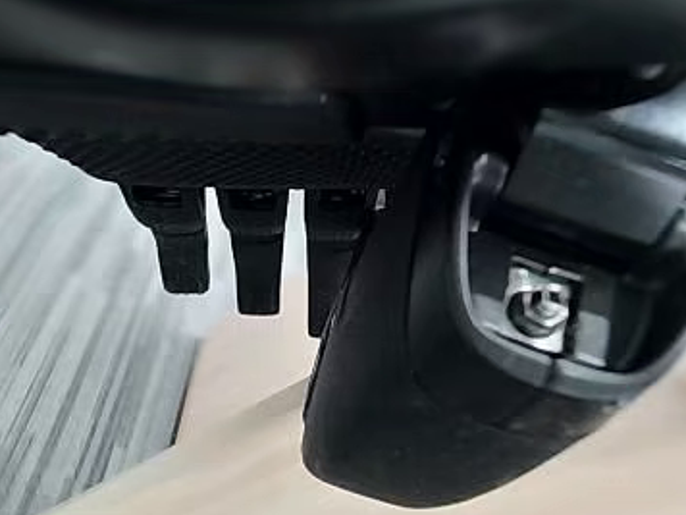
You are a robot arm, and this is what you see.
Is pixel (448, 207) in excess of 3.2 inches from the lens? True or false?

false

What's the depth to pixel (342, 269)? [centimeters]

14.6

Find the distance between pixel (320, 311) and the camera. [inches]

6.5

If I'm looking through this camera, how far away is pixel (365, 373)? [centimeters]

7.4

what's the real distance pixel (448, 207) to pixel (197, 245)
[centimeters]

10.9

